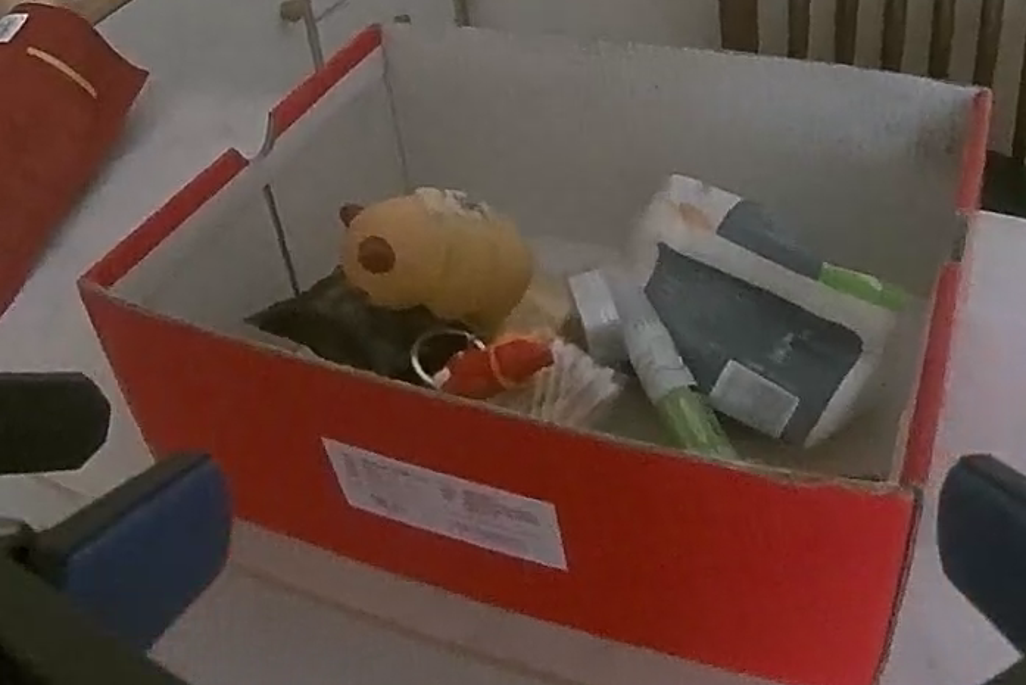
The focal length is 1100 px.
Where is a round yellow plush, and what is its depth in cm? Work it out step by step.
Position in the image: (436, 248)
Endpoints: (347, 230), (530, 281)
Apparent size = √((530 - 347)² + (281 - 230)²) = 190 px
True size ≈ 7.1 cm
Distance from the camera = focal length × true size / apparent size = 1100 × 7.1 / 190 = 41.1 cm
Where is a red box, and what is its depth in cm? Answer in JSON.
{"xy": [772, 575], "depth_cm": 28.2}
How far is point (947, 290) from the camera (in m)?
0.312
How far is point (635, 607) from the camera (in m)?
0.319
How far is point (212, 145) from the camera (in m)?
0.630
